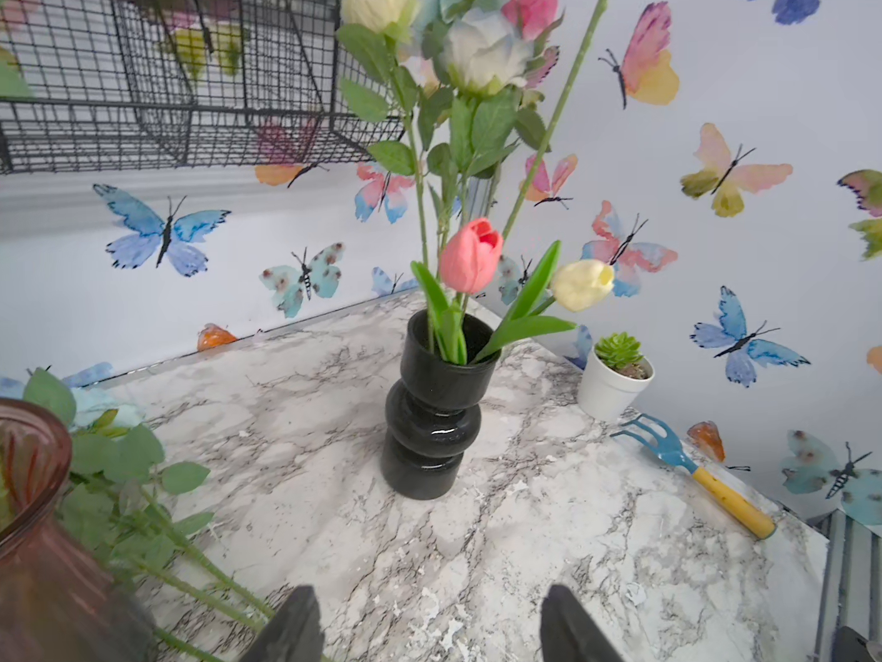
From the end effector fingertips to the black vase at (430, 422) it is 0.317 m.
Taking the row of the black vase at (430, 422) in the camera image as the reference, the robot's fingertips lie below it.
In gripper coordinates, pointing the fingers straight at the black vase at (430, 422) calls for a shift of 0.008 m to the right and 0.147 m down.
